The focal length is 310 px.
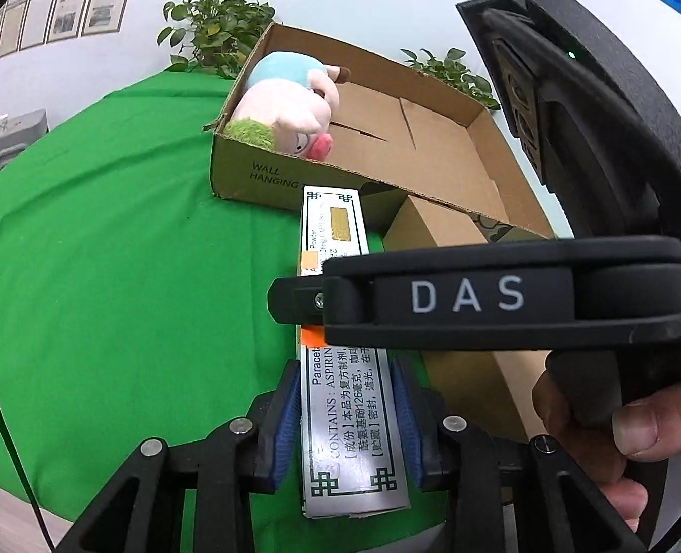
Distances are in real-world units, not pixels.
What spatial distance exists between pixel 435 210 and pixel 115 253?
0.30m

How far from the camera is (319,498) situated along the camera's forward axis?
3.20 inches

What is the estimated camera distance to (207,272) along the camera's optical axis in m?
0.22

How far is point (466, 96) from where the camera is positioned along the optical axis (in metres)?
0.54

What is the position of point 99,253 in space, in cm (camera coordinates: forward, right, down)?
(19.3, -19.3, -2.0)

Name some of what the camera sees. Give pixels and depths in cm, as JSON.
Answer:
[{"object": "open brown cardboard box", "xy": [449, 157], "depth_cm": 50.2}, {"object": "green-covered table", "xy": [122, 263], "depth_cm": 19.6}]

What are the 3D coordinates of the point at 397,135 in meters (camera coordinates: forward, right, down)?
(0.470, 0.092, -0.234)

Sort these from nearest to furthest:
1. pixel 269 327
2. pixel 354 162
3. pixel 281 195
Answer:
pixel 269 327
pixel 281 195
pixel 354 162

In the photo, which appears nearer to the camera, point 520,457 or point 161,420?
point 520,457

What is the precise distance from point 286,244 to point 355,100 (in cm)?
35.3

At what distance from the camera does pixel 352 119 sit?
0.44 meters

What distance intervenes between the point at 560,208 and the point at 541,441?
1.01 m

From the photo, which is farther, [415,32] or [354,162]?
[415,32]

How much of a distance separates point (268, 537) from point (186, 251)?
0.21 m

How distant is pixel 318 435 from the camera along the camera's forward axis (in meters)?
0.10

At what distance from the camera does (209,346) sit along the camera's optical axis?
181 millimetres

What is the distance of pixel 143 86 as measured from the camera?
528mm

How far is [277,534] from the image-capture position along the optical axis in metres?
0.12
